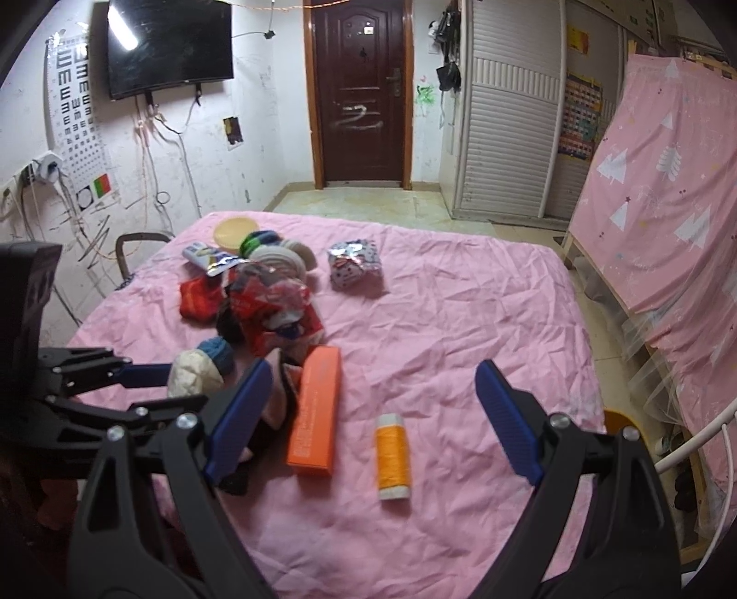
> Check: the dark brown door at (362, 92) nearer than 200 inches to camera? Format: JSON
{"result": true}
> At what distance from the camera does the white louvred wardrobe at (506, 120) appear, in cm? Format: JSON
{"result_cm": 152.1}
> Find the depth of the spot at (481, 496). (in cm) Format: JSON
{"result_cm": 13.2}
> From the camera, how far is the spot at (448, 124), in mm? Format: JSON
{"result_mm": 1882}
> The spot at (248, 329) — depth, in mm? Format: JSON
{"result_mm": 180}
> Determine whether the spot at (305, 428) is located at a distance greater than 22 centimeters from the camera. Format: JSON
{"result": false}
